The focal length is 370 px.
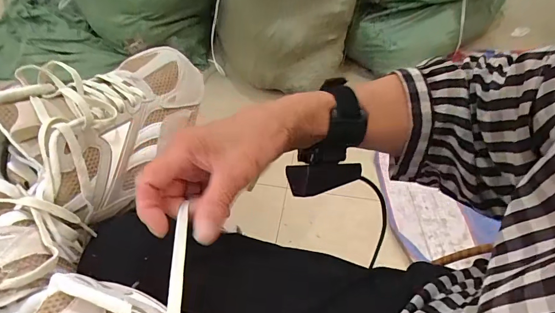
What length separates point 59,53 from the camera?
139.9 cm

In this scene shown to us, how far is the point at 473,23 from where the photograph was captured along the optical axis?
1154mm

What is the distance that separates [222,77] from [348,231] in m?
0.68

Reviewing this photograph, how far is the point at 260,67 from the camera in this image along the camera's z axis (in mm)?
1062

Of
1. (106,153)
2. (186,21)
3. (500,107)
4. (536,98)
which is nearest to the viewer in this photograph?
(536,98)

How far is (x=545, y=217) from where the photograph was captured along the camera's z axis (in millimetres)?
244

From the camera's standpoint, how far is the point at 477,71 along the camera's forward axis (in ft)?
1.07

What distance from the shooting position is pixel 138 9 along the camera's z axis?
1.11m

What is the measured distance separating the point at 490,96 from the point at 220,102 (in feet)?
3.51

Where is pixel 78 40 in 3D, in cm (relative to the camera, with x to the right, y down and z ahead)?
(-76.1, -44.0, 140.3)

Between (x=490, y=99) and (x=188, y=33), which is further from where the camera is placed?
(x=188, y=33)

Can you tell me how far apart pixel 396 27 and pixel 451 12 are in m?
0.16

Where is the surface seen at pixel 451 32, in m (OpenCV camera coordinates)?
(0.492, -0.351, 1.086)

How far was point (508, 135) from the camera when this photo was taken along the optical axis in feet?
0.99

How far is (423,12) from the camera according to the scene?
3.364ft

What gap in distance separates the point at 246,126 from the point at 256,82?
2.863ft

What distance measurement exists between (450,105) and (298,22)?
672 mm

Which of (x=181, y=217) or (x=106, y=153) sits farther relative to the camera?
(x=106, y=153)

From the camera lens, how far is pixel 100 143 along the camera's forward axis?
33.1 centimetres

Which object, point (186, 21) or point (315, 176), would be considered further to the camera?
point (186, 21)

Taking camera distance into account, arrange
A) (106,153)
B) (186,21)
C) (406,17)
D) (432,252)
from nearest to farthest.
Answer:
(106,153) < (432,252) < (406,17) < (186,21)

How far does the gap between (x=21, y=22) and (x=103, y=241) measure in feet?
4.98

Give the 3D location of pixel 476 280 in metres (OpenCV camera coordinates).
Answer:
(0.171, 0.107, 0.330)
